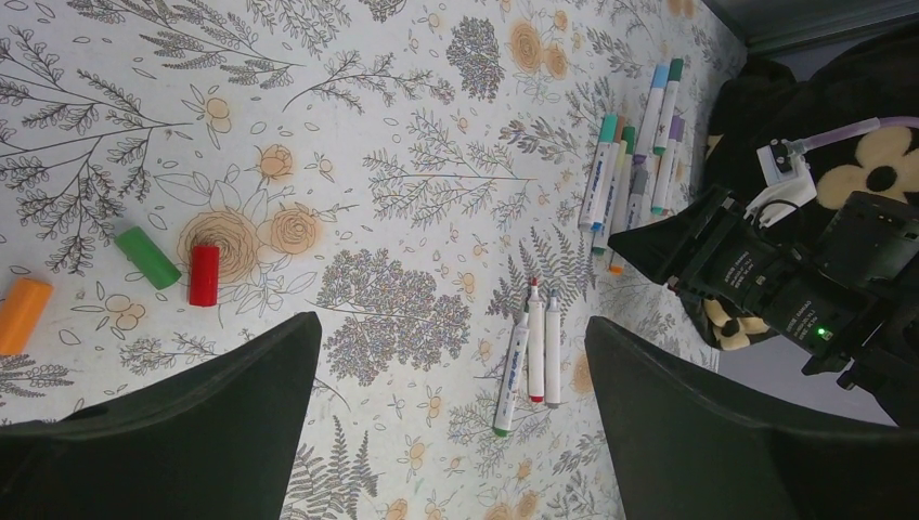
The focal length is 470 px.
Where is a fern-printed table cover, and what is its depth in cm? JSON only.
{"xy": [349, 138], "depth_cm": 28.8}
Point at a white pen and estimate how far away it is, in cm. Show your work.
Position in the image: (553, 313)
Edges: (553, 289), (553, 407)
Span in the image = 407 - 289 = 118 px
Physical span ≈ 10.9 cm
Distance from the camera = focal length × physical span / span in the image = 470 × 10.9 / 118 = 43.4 cm
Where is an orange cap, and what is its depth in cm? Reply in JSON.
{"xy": [27, 298], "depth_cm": 18.9}
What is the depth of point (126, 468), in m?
0.062
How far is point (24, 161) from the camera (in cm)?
19.2
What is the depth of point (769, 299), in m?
0.364
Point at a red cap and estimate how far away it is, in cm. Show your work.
Position in the image: (205, 254)
Edges: (203, 306), (205, 246)
Span in the image = √((205 - 203)² + (306 - 246)²) = 60 px
Physical span ≈ 3.0 cm
Distance from the camera = focal length × physical span / span in the image = 470 × 3.0 / 60 = 23.5 cm
